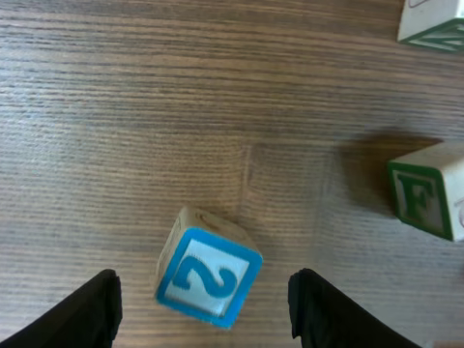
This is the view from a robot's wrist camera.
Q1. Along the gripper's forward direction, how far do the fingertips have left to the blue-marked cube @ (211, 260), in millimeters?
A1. 10 mm.

